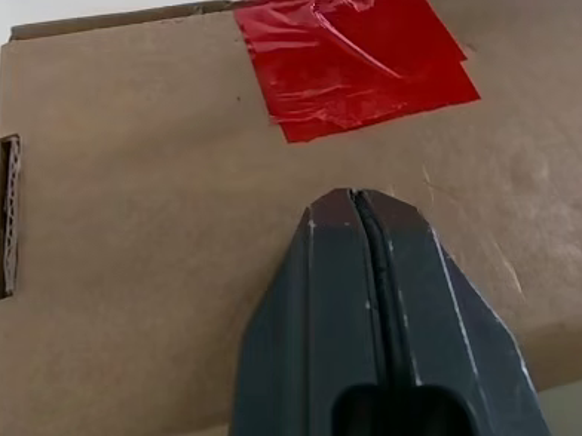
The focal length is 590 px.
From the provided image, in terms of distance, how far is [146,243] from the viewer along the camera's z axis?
0.10 metres

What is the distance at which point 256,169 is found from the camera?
0.11 metres

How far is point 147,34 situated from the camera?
12.9 cm

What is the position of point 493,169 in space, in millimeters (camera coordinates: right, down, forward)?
(38, -9, 108)

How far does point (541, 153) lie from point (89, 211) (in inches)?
3.30

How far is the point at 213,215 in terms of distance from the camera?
0.10 meters

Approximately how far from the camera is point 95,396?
0.09 meters

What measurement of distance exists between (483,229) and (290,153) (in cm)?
3.8

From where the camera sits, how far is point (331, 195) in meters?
0.09

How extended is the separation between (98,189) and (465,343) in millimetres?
72

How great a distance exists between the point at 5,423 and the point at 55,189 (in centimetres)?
4.1

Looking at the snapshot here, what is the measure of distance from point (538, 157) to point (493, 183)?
1.2cm

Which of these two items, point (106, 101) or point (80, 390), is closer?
point (80, 390)

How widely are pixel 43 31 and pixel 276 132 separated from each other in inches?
2.40

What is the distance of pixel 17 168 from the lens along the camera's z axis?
0.11 meters

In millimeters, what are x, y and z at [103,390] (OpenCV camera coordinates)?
(-27, 25, 86)

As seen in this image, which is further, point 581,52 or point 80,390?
point 581,52

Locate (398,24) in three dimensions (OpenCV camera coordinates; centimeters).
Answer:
(2.5, -4.4, 13.0)

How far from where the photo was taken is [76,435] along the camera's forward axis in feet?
0.27

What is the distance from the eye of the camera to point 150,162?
0.11 meters

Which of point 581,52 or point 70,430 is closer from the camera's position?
point 70,430
